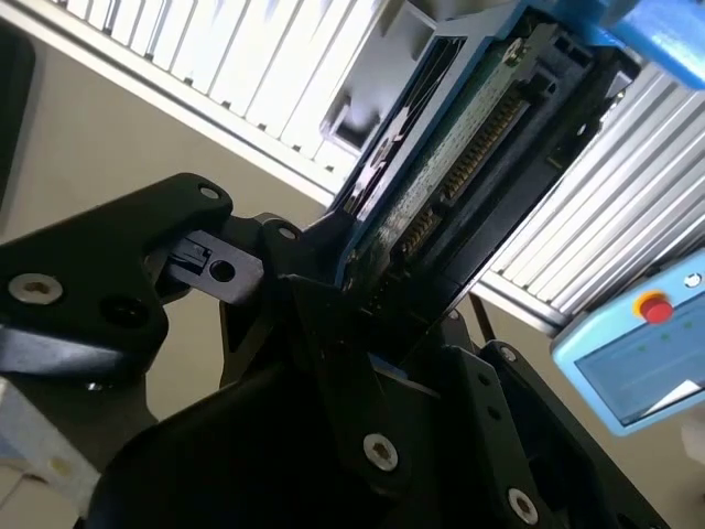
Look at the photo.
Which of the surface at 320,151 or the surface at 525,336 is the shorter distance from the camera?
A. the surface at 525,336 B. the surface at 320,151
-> B.
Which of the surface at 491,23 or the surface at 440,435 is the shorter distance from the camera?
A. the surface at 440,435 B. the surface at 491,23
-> A.
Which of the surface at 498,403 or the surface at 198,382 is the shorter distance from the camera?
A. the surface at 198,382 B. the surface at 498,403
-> B.
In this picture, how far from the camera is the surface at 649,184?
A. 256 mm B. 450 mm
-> B.
